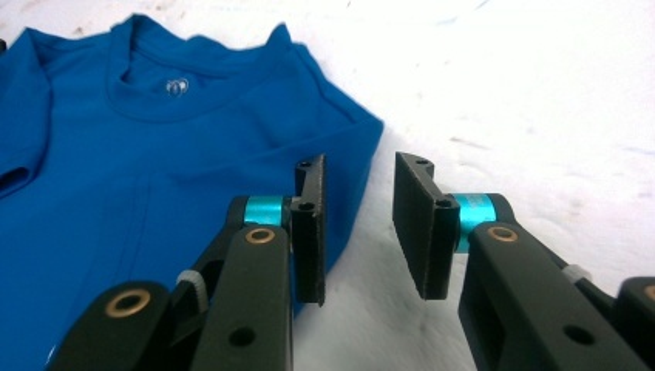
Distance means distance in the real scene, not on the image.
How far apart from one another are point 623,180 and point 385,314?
0.086 m

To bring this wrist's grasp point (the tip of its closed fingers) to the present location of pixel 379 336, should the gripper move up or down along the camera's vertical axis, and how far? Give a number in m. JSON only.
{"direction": "down", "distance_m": 0.039}

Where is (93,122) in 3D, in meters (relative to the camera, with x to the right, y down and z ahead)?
(-0.135, -0.036, 0.193)

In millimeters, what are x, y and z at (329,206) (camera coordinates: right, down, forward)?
(1, 7, 111)

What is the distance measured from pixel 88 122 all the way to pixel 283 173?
14.7 centimetres

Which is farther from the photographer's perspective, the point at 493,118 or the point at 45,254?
the point at 45,254

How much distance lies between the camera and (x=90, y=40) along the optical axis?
243mm

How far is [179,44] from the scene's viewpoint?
20.7 centimetres

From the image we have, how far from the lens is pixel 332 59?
0.169 metres

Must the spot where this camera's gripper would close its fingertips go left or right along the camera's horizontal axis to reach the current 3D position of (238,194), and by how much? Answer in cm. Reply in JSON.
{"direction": "left", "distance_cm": 4.2}

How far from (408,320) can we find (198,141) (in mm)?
119

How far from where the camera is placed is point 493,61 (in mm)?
142

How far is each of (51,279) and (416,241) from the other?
15.3cm

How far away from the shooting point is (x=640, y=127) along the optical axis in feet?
0.367

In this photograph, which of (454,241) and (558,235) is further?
(558,235)

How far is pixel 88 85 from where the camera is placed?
214 mm

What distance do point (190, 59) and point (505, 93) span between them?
0.542 feet

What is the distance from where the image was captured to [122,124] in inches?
7.18

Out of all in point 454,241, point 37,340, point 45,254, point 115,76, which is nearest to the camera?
point 454,241

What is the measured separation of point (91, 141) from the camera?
0.185 meters

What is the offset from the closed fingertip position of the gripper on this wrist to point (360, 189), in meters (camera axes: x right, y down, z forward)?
(0.002, -0.005, 0.000)

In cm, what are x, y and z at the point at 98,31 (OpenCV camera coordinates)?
(-17.8, -11.9, 25.8)

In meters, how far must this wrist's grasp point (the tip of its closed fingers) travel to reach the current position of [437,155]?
0.040

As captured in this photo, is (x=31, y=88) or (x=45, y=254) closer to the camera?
(x=45, y=254)

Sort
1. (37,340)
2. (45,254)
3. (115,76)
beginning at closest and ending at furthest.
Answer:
(37,340) < (45,254) < (115,76)

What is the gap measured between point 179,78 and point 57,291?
0.389 ft

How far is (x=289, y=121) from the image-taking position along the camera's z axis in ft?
0.450
